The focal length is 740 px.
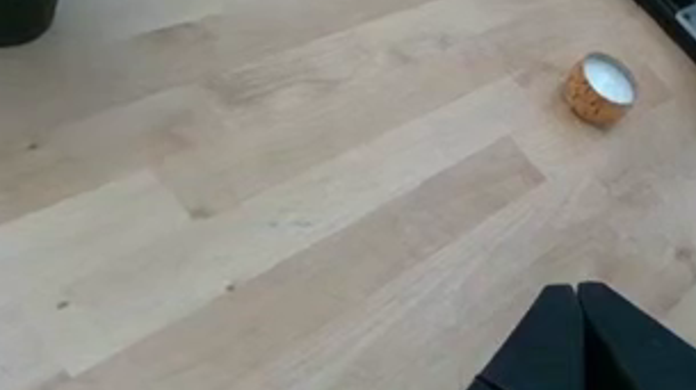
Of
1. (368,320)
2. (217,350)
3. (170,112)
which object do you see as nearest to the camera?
(217,350)

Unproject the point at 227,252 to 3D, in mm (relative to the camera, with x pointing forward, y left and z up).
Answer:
(467, 69, -34)

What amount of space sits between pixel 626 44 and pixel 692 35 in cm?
8.2

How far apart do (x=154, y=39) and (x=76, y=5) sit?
52mm

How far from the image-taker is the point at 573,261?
1.762ft

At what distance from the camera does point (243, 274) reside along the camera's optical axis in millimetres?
461

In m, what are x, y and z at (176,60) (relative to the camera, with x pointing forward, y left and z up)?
(0.533, 0.112, 0.092)

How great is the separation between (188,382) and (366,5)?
0.341m

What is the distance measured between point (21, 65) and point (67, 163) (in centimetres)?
7.6

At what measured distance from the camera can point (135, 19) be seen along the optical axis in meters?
0.542

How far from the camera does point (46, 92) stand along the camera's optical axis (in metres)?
0.492

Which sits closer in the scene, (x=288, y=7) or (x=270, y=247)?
(x=270, y=247)

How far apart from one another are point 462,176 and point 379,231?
87 millimetres

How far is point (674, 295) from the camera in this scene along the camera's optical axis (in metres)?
0.547

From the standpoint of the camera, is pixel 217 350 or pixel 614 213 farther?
pixel 614 213

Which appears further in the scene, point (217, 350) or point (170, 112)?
point (170, 112)

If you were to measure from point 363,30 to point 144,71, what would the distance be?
174mm

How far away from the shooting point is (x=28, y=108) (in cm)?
48.3

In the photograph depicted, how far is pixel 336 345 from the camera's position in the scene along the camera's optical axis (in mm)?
453

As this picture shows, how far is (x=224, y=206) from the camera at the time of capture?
1.585 feet

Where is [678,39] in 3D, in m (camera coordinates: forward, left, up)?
(0.733, -0.350, 0.166)

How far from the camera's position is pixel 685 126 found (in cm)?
66.6

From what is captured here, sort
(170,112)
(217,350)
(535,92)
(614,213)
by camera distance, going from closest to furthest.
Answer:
1. (217,350)
2. (170,112)
3. (614,213)
4. (535,92)
